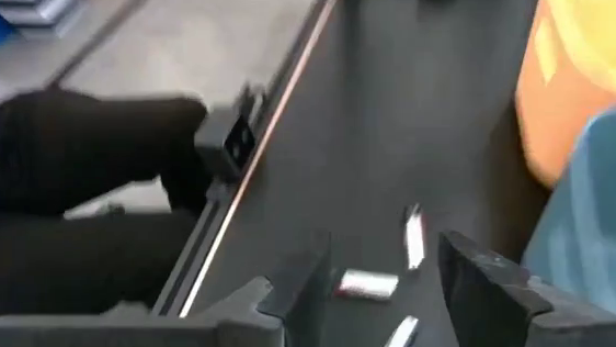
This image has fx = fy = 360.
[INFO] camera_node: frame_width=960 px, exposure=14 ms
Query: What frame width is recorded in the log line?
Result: The recorded frame width is 960 px.
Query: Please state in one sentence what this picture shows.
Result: The picture shows a gripper positioned above a dark table on which small whitish objects lie near two coloured containers.
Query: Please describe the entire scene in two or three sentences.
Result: A dark tabletop with a light edge holds a few small, mostly white objects that resemble batteries, with an orange container and a blue container at the right. Black gripper fingers reach in from the bottom of the view. At the left, someone in dark clothing is beside the table, and a small black box-like device is at the table's edge.
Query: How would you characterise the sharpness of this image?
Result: Blurry and soft overall.
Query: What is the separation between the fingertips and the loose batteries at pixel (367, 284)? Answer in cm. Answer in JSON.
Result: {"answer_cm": 16.0}
